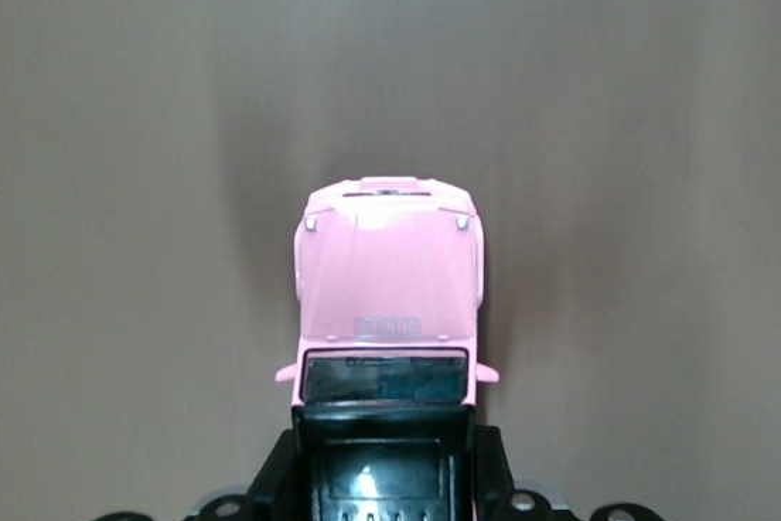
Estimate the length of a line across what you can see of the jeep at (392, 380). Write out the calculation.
True size ≈ 6.3 cm
Opposite edges: (278, 380), (495, 380)
Size in the image = 495 - 278 = 217 px
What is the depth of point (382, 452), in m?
0.123
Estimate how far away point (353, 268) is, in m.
0.125
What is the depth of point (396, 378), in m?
0.124
